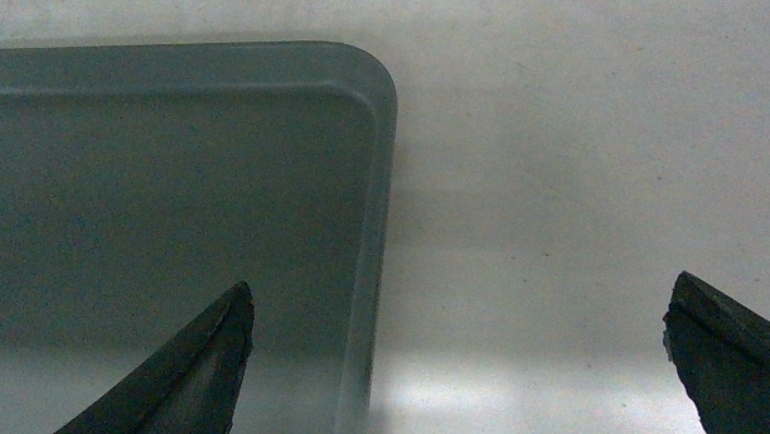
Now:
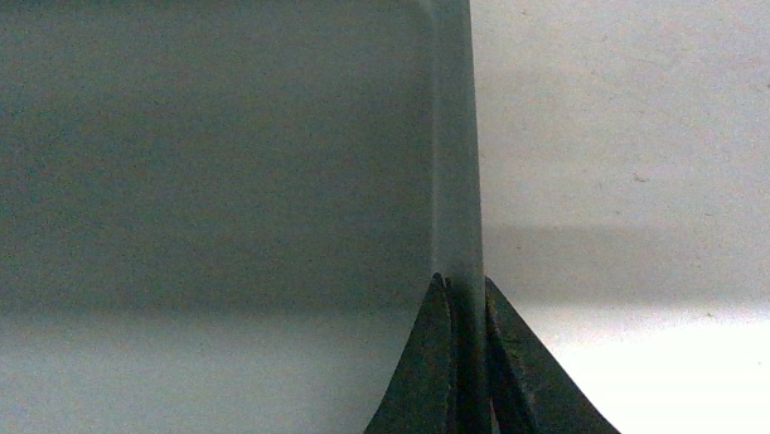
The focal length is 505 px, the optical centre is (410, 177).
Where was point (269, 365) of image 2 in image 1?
[248, 402]
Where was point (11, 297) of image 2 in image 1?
[62, 342]
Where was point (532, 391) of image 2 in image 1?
on the gripper
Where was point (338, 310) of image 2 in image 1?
[305, 362]
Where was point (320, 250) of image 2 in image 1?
[296, 314]
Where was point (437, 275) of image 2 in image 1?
moved
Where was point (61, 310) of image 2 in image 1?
[97, 354]
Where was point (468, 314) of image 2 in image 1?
on the gripper
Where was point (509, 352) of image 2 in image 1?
on the gripper
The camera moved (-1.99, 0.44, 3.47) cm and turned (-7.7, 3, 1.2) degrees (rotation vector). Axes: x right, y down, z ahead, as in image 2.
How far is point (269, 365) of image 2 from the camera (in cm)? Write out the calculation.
Same point in image 1: (248, 402)
Lens distortion: small
Without the rotation = (248, 402) rotated by (7.7, -3, -1.2) degrees = (231, 331)
Parallax in x = 231 - 269 = -38 px
Pixels from centre = 231 - 410 = -179 px
Depth = (focal length * move right - pixels from centre * move ahead) / parallax = (505 * (-1.99) - (-179) * 3.47) / (-38) = (-1004.95 - (-621.13)) / (-38) = -383.82 / (-38) = 10.1 cm
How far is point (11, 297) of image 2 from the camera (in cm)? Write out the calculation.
Same point in image 1: (62, 342)
Lens distortion: small
Without the rotation = (62, 342) rotated by (7.7, -3, -1.2) degrees = (38, 282)
Parallax in x = 38 - 11 = 27 px
Pixels from centre = 38 - 410 = -372 px
Depth = (focal length * move right - pixels from centre * move ahead) / parallax = (505 * (-1.99) - (-372) * 3.47) / 27 = (-1004.95 - (-1290.84)) / 27 = 285.89 / 27 = 10.6 cm
